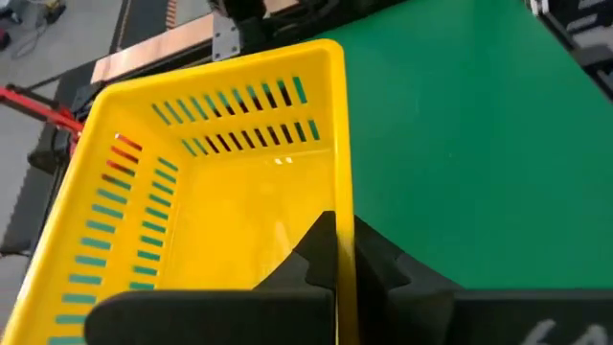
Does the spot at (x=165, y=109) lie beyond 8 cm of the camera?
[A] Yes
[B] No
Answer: [A]
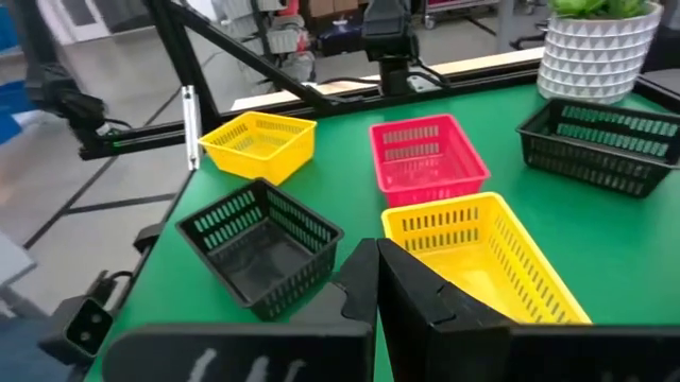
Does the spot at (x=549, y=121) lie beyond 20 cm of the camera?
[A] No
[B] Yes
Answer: [B]
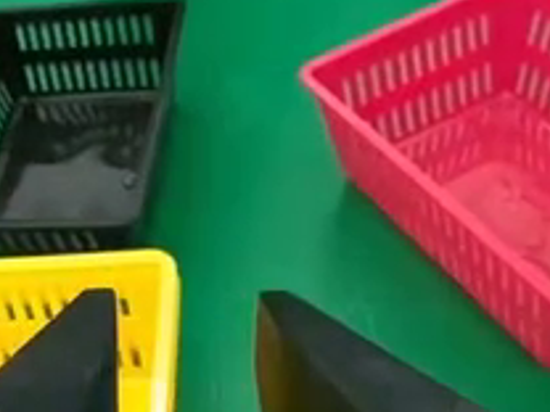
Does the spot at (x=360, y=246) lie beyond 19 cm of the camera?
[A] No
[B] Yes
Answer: [B]
